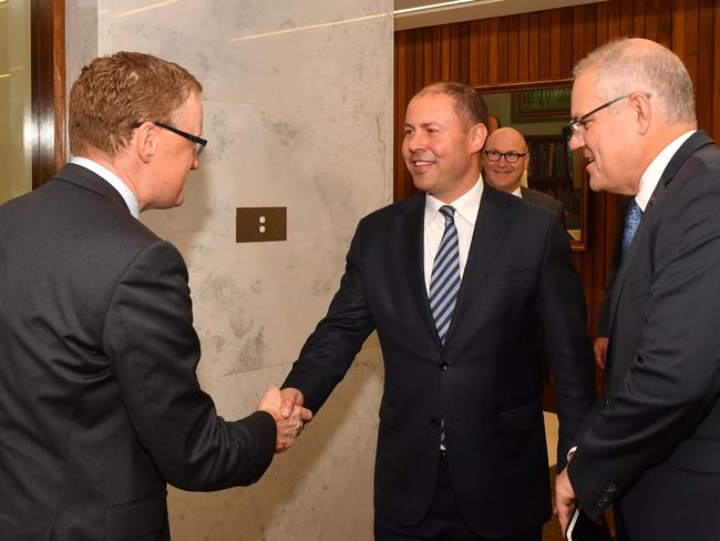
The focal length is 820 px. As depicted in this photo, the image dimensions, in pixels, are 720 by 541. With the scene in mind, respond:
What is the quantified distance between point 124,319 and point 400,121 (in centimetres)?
681

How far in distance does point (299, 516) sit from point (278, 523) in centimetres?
12

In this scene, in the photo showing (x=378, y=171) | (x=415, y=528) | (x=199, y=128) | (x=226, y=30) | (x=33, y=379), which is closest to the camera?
(x=33, y=379)

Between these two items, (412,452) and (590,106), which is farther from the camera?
(412,452)

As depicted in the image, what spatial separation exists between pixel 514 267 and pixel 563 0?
16.1 feet

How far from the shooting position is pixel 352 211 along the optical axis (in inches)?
150

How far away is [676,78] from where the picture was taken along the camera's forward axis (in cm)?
209

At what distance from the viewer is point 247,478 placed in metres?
2.07

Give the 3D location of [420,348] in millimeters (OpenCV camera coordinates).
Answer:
(191, 247, 2605)

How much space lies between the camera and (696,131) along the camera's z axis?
212cm

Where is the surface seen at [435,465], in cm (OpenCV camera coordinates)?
(24, 60, 256)

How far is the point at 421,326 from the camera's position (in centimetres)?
261

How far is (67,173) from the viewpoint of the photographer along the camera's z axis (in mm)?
1849

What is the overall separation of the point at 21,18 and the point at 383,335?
1.74m

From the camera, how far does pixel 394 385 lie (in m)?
2.69

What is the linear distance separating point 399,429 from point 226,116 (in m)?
1.42

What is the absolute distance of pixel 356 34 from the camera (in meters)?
3.74

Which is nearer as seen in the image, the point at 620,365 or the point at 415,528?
the point at 620,365

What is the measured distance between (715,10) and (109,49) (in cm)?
512

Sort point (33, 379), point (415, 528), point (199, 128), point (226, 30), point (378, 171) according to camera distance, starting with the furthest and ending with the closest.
point (378, 171) > point (226, 30) > point (415, 528) > point (199, 128) > point (33, 379)

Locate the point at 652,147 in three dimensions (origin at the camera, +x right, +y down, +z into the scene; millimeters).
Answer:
(755, -315, 2121)

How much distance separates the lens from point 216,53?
320 cm

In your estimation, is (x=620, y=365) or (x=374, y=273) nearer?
(x=620, y=365)
